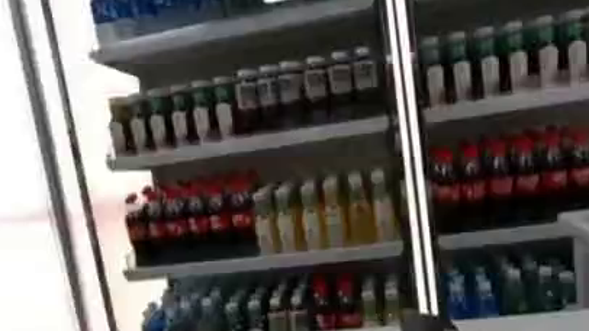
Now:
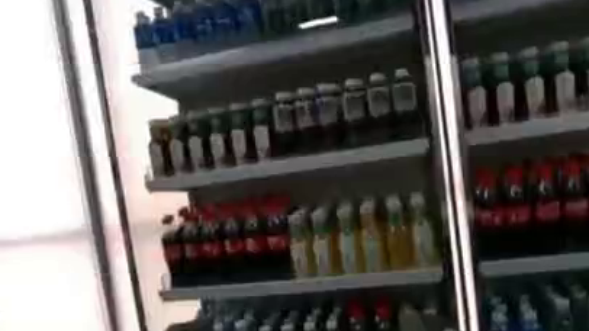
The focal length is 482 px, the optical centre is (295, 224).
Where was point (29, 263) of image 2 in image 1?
out of view
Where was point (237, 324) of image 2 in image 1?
[203, 301]
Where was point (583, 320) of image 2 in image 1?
[534, 289]
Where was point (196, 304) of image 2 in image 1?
[162, 282]
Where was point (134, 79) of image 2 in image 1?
[92, 55]
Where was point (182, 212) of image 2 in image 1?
[145, 191]
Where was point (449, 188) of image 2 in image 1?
[408, 164]
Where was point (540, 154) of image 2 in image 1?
[495, 131]
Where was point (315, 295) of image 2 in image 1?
[280, 271]
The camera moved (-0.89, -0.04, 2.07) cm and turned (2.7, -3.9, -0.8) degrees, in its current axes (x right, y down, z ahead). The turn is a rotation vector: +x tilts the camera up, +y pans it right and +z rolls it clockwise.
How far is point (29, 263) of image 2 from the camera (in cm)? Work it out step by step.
In image 1: out of view, so can't triangulate
Depth ~ 250.6 cm
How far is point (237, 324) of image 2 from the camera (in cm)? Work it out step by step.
In image 1: (203, 301)
Lens distortion: small
With the camera's turn undone = (203, 301) rotated by (-2.7, 3.9, 0.8) degrees = (235, 322)
Shift in x = 235 - 237 = -2 px, too small to triangulate
Depth ~ 152.5 cm
